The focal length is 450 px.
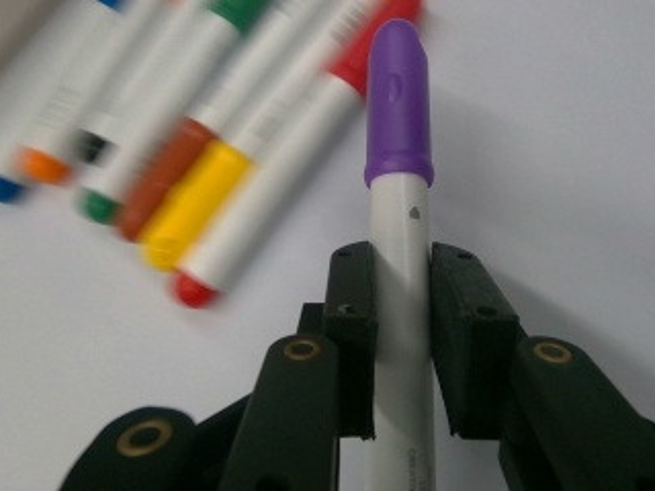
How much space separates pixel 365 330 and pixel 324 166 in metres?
0.098

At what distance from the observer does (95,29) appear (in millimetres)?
188

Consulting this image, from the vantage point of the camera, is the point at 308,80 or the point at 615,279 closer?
the point at 615,279

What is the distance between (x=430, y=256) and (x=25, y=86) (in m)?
0.202

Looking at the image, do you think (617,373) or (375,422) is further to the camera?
(617,373)

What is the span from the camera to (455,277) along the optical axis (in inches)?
3.27

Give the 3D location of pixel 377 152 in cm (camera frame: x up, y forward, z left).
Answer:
(2.3, 10.7, -1.2)

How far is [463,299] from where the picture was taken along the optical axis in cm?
7.5

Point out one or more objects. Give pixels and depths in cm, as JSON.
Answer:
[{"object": "purple-capped marker", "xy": [398, 193], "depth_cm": 10.0}]

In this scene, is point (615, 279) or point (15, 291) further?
point (15, 291)

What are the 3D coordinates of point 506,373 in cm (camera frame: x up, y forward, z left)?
(-2.1, 7.1, -2.9)

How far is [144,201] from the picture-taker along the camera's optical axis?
0.511 feet

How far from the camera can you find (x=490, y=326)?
2.72 inches

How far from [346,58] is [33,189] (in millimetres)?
136

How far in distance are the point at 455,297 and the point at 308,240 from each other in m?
0.083

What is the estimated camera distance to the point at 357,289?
0.266ft

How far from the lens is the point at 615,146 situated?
14.0 centimetres

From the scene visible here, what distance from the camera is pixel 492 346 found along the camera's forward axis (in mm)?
70
